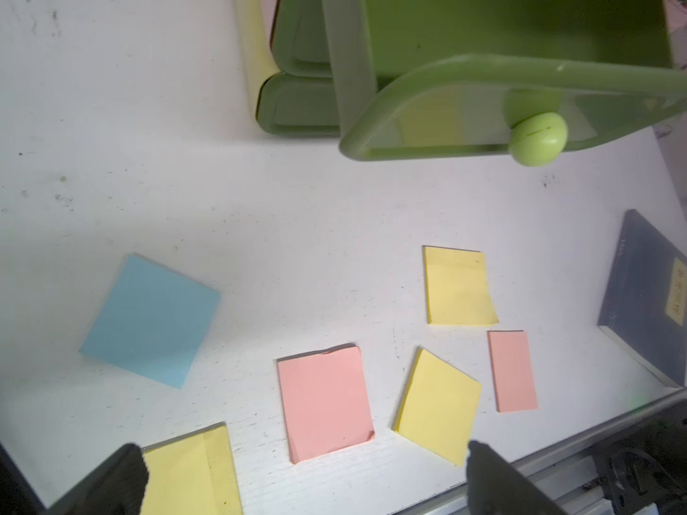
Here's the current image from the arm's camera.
Input: If the aim is to nudge the pink note located at column 511, row 363 so it ends up nearer the light blue sticky note located at column 152, row 326, should the gripper contact the pink note located at column 511, row 363 on its left or right side from the camera's perspective?
(A) right
(B) left
Output: A
Input: Are both of these false from the camera's view: 'the light blue sticky note located at column 152, row 326 is left of the gripper' and 'the gripper is right of the light blue sticky note located at column 152, row 326'?
(A) no
(B) yes
Output: A
